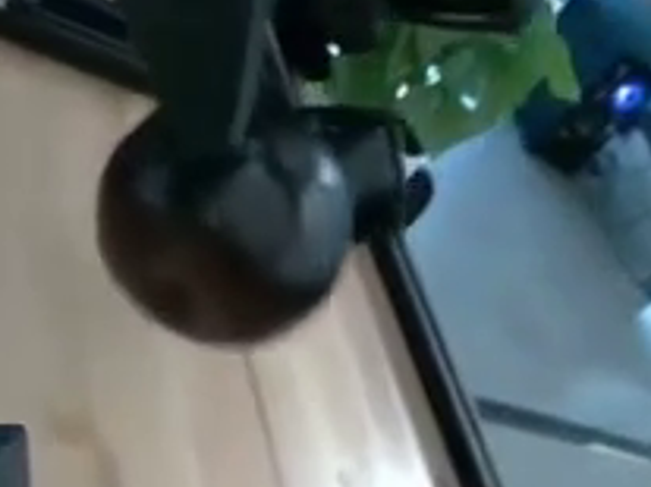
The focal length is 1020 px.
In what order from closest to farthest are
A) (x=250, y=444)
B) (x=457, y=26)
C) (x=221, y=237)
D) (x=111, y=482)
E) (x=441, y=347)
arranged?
1. (x=221, y=237)
2. (x=457, y=26)
3. (x=111, y=482)
4. (x=250, y=444)
5. (x=441, y=347)

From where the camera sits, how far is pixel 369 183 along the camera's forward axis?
0.302 m

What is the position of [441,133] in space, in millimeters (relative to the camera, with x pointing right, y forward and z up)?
(65, 590, 62)

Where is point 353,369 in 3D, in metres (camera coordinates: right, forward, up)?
(0.017, 0.621, -0.076)

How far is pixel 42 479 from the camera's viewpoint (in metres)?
0.427

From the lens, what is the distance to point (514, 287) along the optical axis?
290.8cm

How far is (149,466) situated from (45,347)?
7.5 cm

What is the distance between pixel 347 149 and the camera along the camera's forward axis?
0.966 feet

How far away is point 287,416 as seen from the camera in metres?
0.552

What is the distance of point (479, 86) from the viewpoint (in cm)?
58.1

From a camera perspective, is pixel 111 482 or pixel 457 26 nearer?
pixel 457 26

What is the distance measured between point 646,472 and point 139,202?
8.638ft

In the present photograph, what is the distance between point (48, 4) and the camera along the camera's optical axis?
666mm

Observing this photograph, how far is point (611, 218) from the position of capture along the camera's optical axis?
3685 mm

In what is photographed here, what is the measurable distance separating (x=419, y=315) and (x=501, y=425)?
1762 millimetres

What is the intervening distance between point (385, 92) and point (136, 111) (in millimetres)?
182

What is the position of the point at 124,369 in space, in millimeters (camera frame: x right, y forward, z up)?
(-99, 503, -62)

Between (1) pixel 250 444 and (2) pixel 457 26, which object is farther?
(1) pixel 250 444

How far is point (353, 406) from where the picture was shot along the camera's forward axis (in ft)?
1.952

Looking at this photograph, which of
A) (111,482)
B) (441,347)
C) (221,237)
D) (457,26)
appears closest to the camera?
(221,237)

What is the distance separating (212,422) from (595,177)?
3.431 meters

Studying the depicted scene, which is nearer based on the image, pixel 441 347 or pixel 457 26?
pixel 457 26

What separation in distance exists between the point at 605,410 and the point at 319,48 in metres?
2.596
